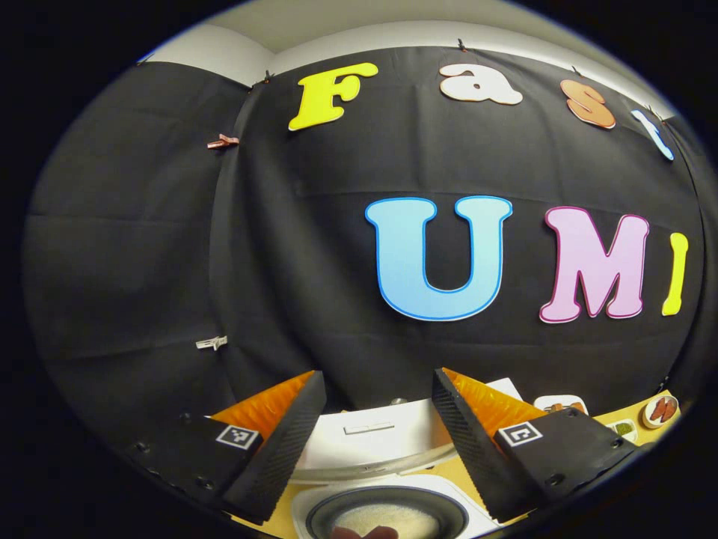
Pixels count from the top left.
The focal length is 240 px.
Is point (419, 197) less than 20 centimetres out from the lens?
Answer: No.
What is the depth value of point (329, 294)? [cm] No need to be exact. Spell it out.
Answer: Fifty-six centimetres.
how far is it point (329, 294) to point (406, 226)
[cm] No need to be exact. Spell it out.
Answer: Twenty-five centimetres.
